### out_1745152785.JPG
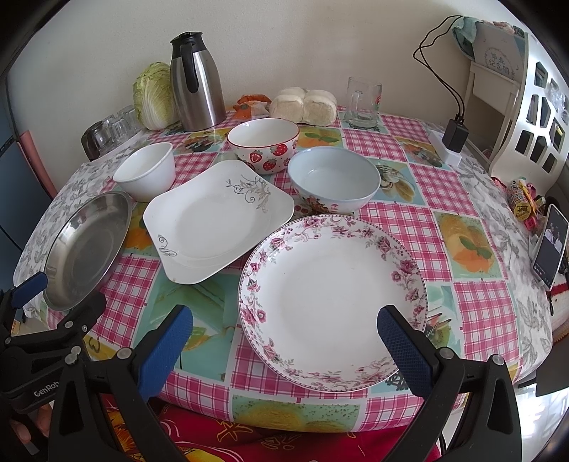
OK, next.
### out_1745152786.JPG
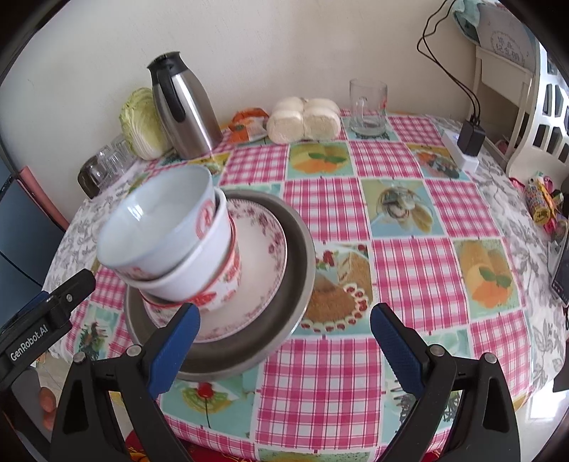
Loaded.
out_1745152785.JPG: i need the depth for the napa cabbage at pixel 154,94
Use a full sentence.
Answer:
The camera sees the napa cabbage at pixel 154,94 at a depth of 39.9 centimeters.
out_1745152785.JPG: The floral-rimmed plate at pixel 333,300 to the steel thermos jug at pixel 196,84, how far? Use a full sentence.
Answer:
Between the floral-rimmed plate at pixel 333,300 and the steel thermos jug at pixel 196,84, the distance is 48.4 centimeters.
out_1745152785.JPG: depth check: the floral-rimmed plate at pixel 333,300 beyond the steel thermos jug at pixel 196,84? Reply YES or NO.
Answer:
NO
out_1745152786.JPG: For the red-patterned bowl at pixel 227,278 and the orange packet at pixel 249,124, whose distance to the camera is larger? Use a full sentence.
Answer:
As for the red-patterned bowl at pixel 227,278 and the orange packet at pixel 249,124, the farther away is the orange packet.
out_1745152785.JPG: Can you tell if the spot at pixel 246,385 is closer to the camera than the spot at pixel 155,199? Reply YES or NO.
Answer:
YES
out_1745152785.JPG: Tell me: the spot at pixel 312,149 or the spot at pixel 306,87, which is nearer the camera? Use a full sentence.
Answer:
Comparing the spot at pixel 312,149 with the spot at pixel 306,87, the nearer to the camera is the spot at pixel 312,149.
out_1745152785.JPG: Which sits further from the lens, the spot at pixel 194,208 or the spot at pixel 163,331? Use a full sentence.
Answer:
Between the spot at pixel 194,208 and the spot at pixel 163,331, the one that lies farther from the camera is the spot at pixel 194,208.
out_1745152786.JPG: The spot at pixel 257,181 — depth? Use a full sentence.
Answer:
Measured from the camera, the spot at pixel 257,181 is 36.8 centimeters away.
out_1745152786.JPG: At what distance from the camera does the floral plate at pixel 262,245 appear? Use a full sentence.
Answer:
The floral plate at pixel 262,245 appears at a camera distance of 24.8 centimeters.
